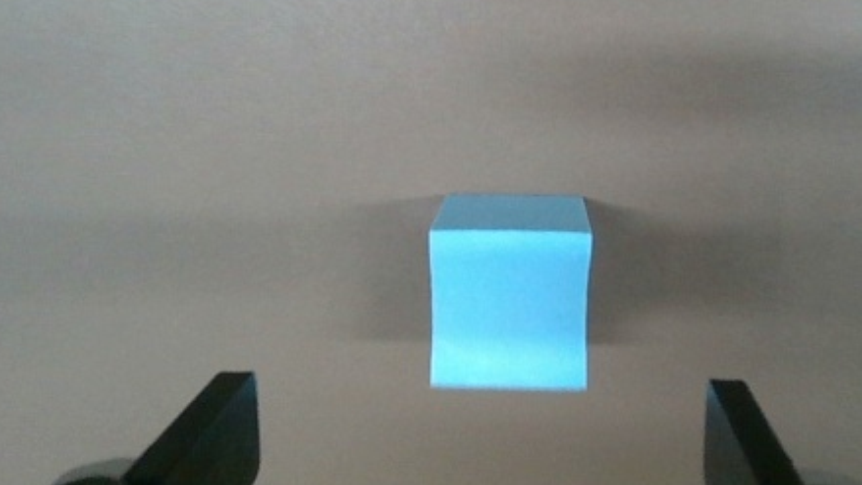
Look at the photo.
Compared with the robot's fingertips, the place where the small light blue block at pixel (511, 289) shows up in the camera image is higher.
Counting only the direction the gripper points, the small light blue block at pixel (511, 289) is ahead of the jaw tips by 4.3 inches.
